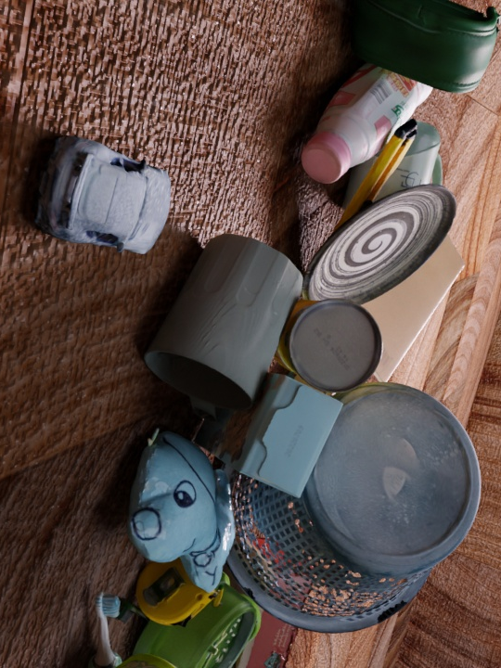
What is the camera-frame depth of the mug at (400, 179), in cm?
90.0
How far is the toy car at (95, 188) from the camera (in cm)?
47.9
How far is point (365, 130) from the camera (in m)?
0.752
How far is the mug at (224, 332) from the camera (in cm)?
63.4
